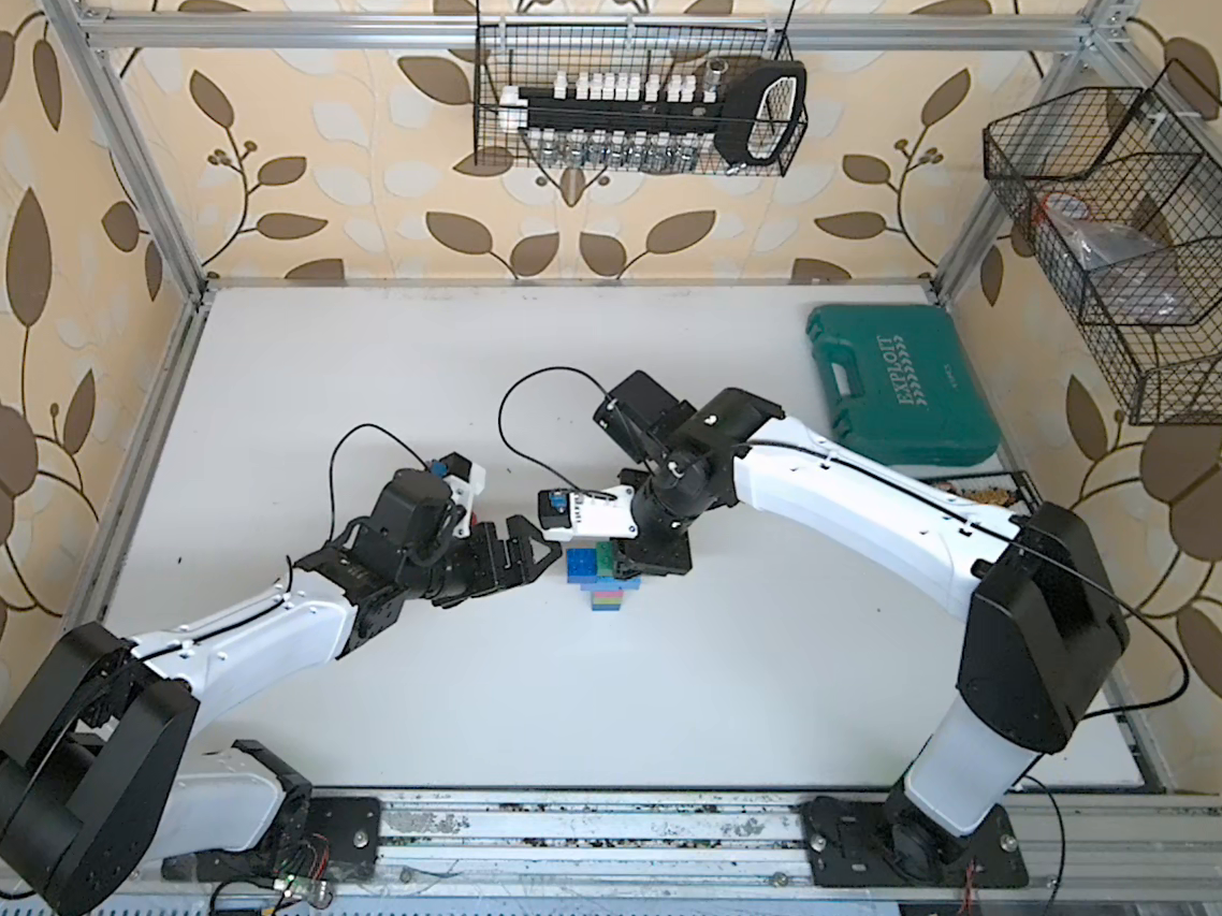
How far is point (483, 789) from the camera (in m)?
0.78
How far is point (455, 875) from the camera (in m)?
0.74
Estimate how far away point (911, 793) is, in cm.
64.3
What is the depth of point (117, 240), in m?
1.06
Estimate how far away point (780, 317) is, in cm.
117.0
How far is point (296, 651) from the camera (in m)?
0.57
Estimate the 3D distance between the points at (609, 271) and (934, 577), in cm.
81.3
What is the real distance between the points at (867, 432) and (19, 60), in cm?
108.7
